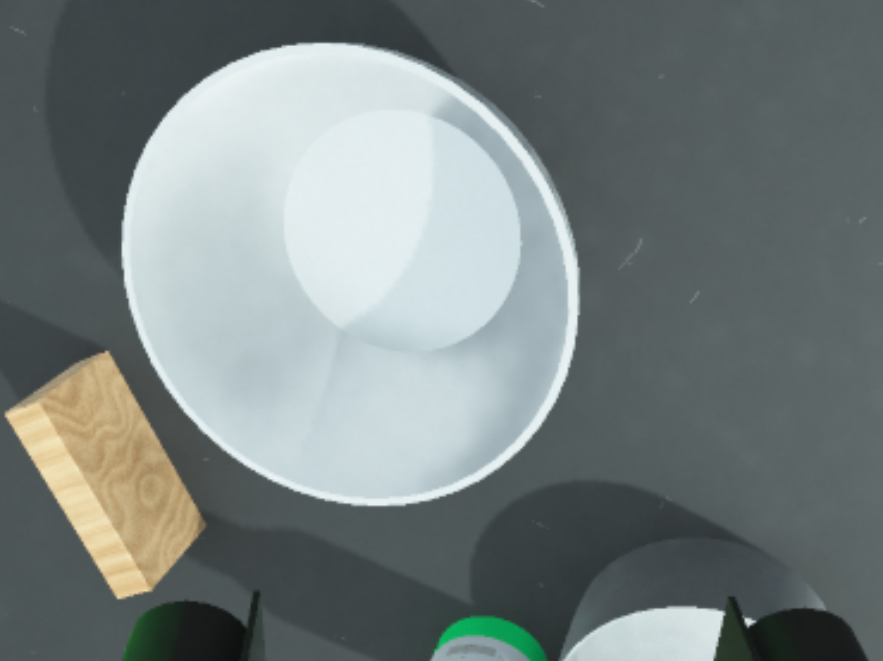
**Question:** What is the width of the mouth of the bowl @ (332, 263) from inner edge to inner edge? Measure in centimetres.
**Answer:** 15.3

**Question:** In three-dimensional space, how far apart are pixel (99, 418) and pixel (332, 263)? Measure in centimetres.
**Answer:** 12.9

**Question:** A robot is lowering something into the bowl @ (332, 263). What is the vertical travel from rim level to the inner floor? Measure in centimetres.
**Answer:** 7.1

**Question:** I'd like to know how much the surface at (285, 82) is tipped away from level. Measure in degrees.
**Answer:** 69

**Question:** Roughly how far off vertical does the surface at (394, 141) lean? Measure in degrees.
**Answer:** 90

